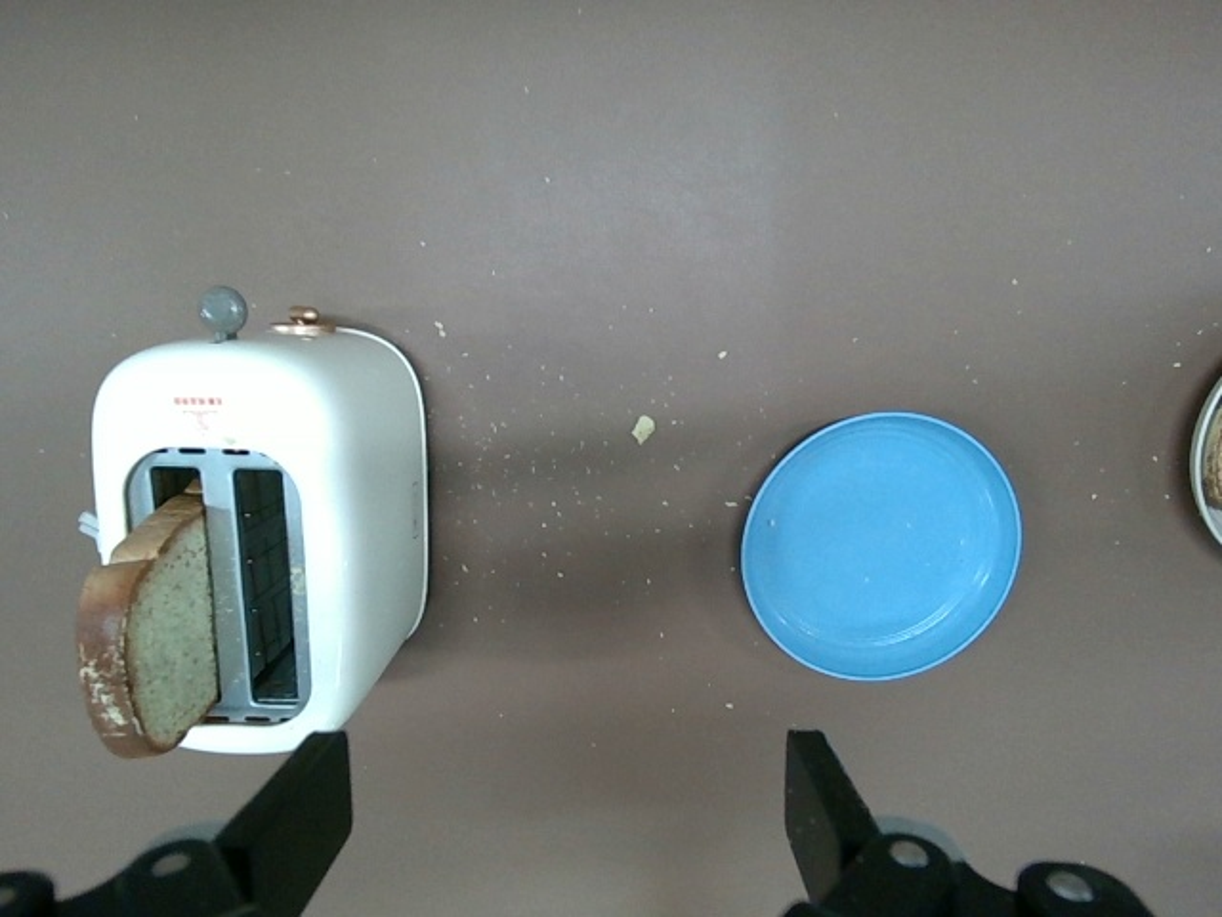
Does the toaster at pixel (365,480) lie within pixel columns width / 2 to width?
no
Which side edge of the frame is the toaster at pixel (365,480) farthest from: left or right?
right
